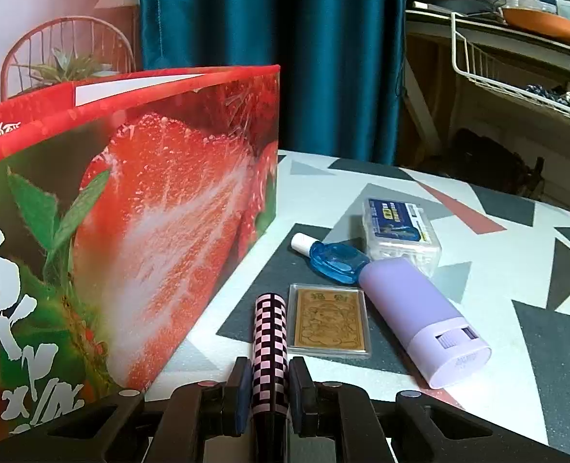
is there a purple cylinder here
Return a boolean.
true
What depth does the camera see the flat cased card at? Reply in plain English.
It's roughly 20.1 cm from the lens.
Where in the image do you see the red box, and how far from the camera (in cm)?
(93, 247), 10.8 cm
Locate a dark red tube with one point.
I don't see a dark red tube.
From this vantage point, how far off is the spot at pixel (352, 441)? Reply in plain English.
Depth: 6.2 cm.
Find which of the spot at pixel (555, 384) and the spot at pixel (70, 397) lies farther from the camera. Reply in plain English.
I'd go with the spot at pixel (555, 384).
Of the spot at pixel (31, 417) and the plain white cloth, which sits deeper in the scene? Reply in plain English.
I can't tell, because I don't see any plain white cloth.
